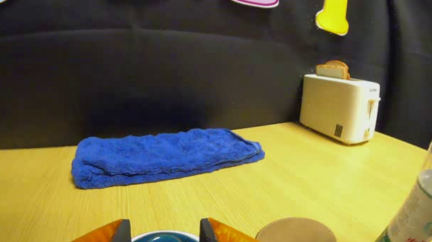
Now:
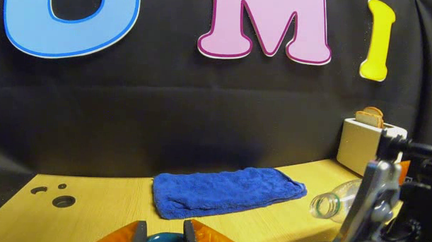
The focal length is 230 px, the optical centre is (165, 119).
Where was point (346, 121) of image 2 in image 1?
[306, 76]
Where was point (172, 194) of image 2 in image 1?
[89, 157]
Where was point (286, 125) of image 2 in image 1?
[231, 77]
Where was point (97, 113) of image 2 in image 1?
[9, 70]
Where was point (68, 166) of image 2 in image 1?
out of view
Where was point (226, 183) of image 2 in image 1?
[162, 145]
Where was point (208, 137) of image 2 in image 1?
[134, 91]
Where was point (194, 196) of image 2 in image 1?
[115, 159]
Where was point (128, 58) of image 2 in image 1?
[37, 4]
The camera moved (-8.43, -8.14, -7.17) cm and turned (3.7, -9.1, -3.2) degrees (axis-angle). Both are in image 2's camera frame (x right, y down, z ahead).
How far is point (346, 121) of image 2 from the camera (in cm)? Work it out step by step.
Match in image 1: (306, 76)
Lens distortion: too large to triangulate
Depth by eye: about 52.9 cm
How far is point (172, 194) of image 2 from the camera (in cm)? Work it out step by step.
Match in image 1: (89, 157)
Lens distortion: too large to triangulate
Depth by eye: about 44.3 cm
